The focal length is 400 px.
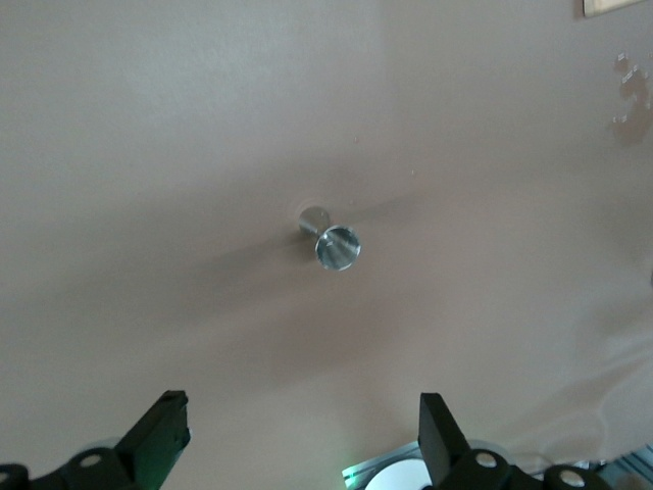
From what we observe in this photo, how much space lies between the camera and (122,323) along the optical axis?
0.493 m

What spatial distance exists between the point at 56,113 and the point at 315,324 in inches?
15.51

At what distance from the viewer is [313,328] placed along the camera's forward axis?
56.6cm

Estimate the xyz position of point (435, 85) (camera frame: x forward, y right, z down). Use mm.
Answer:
(498, 133, -208)

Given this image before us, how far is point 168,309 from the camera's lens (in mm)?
502

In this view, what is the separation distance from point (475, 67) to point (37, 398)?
0.698 metres

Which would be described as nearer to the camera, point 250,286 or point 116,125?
point 116,125

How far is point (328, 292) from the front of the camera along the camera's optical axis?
1.815ft

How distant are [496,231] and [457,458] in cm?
53.5

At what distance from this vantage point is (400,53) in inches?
18.71

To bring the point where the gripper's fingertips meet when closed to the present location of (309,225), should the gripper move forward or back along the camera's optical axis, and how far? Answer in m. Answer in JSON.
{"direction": "forward", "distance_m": 0.348}

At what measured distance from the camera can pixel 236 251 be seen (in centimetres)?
50.1

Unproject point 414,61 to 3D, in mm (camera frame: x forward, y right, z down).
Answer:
(483, 104, -230)

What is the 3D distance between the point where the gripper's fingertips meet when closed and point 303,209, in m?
0.360

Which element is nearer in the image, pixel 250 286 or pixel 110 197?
pixel 110 197

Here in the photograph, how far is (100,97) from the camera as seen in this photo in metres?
0.411

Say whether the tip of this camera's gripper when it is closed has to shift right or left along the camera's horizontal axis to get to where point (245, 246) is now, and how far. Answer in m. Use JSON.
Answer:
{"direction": "left", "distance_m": 0.097}

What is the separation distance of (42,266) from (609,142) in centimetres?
78.8

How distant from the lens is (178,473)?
58.4 centimetres

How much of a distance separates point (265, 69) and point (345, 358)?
0.409 meters

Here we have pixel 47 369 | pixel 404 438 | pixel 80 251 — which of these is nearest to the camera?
pixel 80 251

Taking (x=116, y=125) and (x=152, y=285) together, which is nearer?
(x=116, y=125)

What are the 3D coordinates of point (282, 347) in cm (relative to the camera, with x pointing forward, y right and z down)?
(56.2, -6.8, 14.0)

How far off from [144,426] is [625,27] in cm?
71.9

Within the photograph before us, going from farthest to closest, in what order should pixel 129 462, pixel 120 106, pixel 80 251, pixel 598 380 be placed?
pixel 598 380, pixel 80 251, pixel 120 106, pixel 129 462

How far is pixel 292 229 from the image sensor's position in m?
0.511

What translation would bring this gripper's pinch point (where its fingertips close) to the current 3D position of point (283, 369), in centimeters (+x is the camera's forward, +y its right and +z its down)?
(40.9, -5.7, 11.1)
